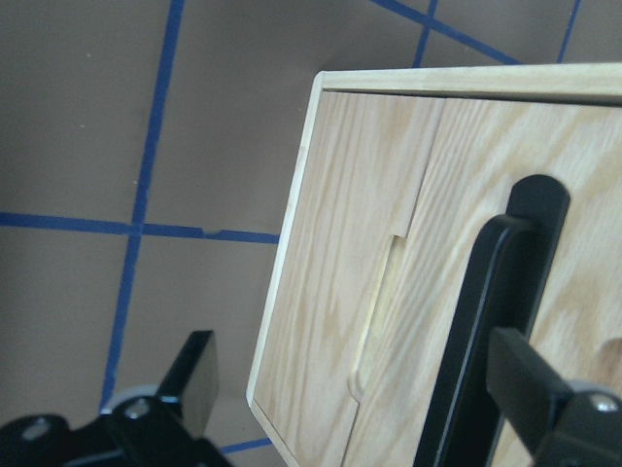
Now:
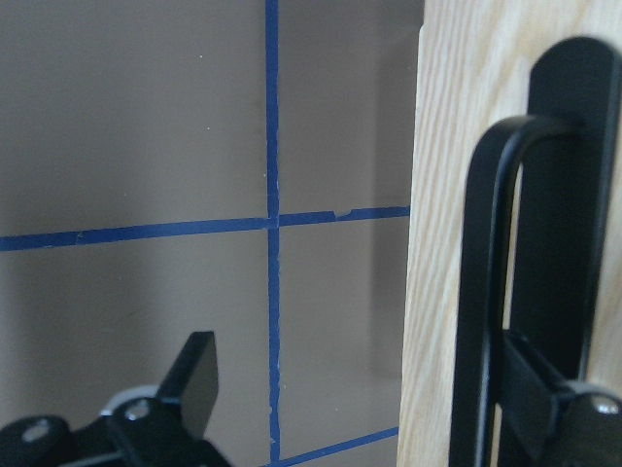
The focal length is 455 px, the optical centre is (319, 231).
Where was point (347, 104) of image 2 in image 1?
[233, 131]
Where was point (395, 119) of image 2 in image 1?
[277, 154]
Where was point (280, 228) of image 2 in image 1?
[142, 236]
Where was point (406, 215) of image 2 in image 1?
[272, 244]
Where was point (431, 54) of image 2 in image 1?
moved
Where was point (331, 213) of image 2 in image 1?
[199, 230]
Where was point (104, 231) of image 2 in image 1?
out of view
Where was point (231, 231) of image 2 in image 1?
[88, 230]
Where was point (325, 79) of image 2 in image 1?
[214, 103]
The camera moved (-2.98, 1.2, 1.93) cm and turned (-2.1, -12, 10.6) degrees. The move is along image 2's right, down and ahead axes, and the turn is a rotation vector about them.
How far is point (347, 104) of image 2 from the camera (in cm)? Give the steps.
Match in image 1: (233, 131)
Lens distortion: small
With the camera's turn undone = (233, 131) rotated by (2.1, 12, -10.6) degrees = (310, 124)
Disparity in x = 310 - 347 = -37 px
Pixels from centre = 310 - 319 = -9 px
Depth = (focal length · move right - pixels from centre · move ahead) / disparity = (455 · (-2.98) - (-9) · 1.93) / (-37) = (-1355.9 - (-17.37)) / (-37) = -1338.53 / (-37) = 36.2 cm
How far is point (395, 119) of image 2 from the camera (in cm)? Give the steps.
Match in image 1: (277, 154)
Lens distortion: small
With the camera's turn undone = (277, 154) rotated by (2.1, 12, -10.6) degrees = (357, 137)
Disparity in x = 357 - 395 = -38 px
Pixels from centre = 357 - 319 = 38 px
Depth = (focal length · move right - pixels from centre · move ahead) / disparity = (455 · (-2.98) - 38 · 1.93) / (-38) = (-1355.9 - 73.34) / (-38) = -1429.24 / (-38) = 37.6 cm
